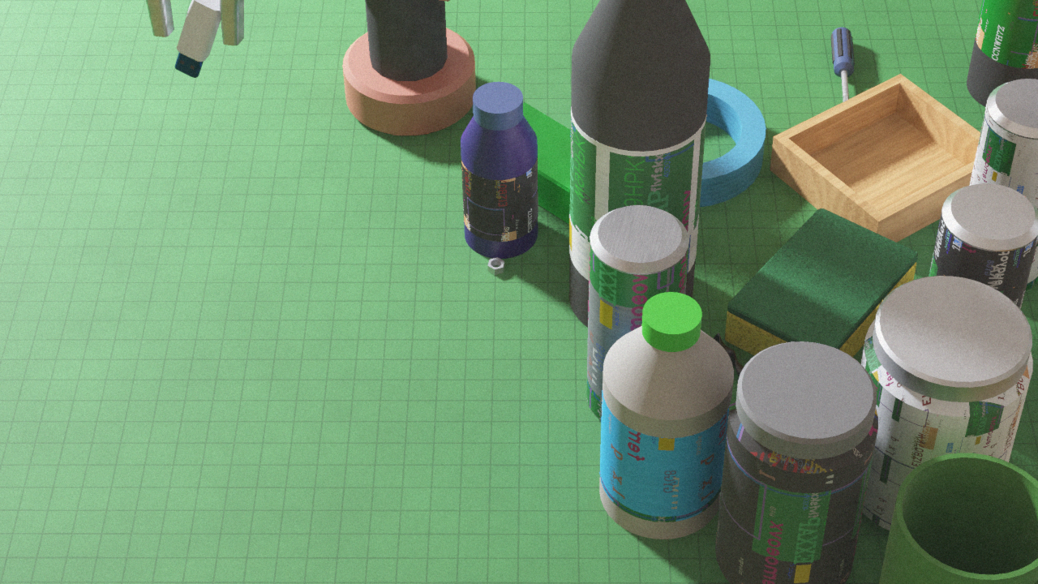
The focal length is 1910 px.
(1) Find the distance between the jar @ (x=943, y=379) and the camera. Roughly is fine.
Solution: about 95 cm
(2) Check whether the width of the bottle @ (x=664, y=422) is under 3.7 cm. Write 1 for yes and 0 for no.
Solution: 0
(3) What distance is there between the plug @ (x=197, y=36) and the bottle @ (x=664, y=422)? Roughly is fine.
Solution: about 30 cm
